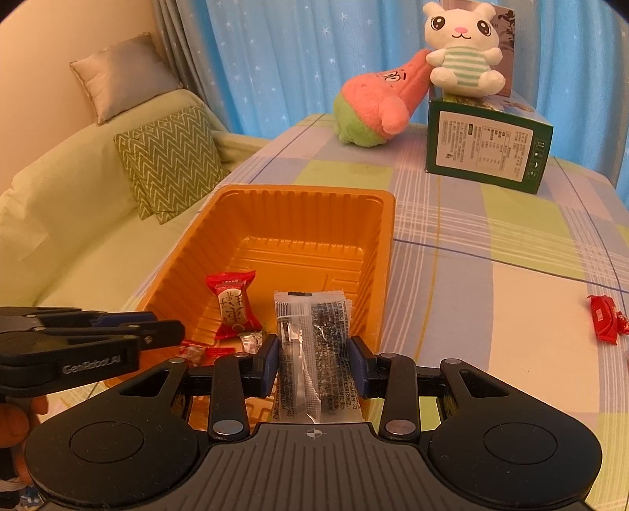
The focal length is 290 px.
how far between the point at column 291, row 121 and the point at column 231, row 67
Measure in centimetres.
37.9
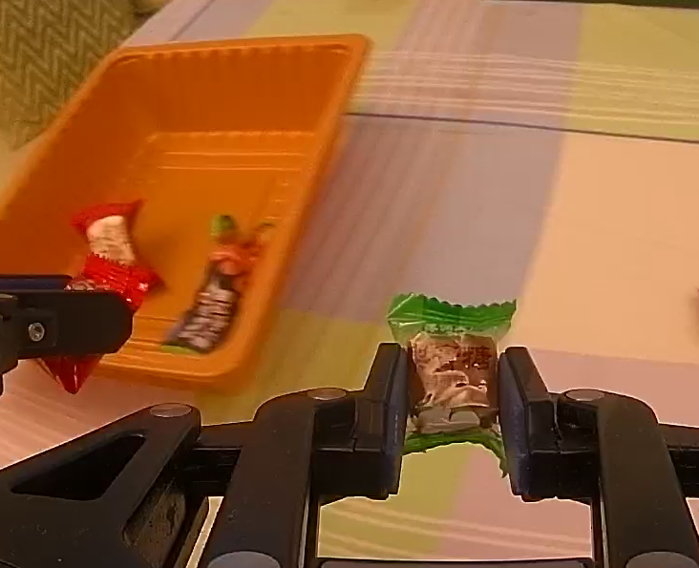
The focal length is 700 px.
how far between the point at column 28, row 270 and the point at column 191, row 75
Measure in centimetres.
18.5
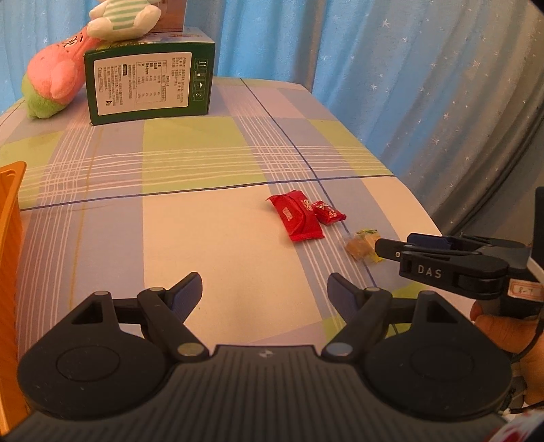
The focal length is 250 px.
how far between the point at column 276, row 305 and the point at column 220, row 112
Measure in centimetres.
33.9
